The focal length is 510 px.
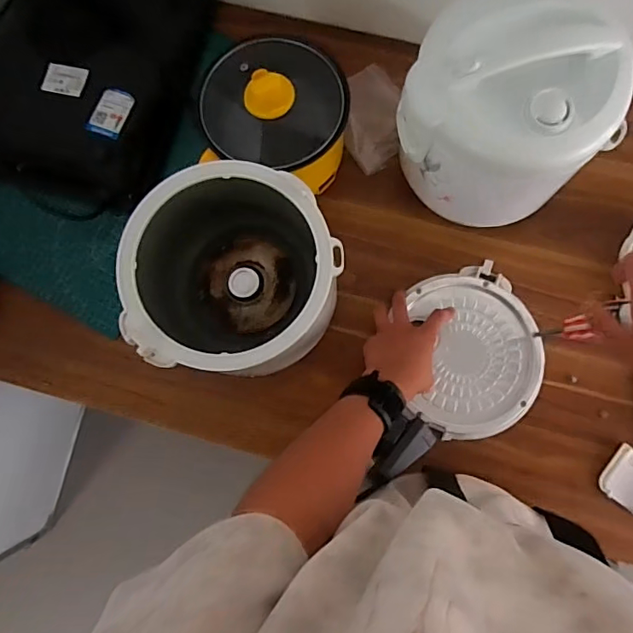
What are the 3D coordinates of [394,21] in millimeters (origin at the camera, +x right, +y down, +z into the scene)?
(111, -422, 698)

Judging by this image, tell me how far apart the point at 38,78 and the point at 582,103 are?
661 millimetres

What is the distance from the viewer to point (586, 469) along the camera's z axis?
0.600 metres

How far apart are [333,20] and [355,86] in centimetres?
11.4

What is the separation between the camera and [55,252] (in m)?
0.693

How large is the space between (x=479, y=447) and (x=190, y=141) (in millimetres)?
547

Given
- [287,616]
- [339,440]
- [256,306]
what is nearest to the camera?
[287,616]

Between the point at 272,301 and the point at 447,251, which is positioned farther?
the point at 447,251

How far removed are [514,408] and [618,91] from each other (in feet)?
1.171

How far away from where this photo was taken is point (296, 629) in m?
0.270

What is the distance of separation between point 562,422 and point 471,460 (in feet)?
0.401

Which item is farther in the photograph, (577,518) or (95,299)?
(95,299)

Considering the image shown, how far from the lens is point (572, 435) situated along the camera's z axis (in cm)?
61.2

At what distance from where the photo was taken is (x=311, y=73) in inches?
26.32

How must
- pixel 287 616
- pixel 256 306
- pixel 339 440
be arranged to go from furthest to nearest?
1. pixel 256 306
2. pixel 339 440
3. pixel 287 616

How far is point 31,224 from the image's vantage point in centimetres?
69.3

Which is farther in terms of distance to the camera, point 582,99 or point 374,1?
point 374,1

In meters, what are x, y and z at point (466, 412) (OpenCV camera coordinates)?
(0.181, 0.115, 0.612)

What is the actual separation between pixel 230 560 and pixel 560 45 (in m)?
0.520

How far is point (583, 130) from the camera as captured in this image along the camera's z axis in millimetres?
451

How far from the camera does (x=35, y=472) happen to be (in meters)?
1.276

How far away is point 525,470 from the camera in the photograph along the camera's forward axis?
2.008ft

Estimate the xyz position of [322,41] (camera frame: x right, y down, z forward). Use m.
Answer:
(0.008, -0.393, 0.702)
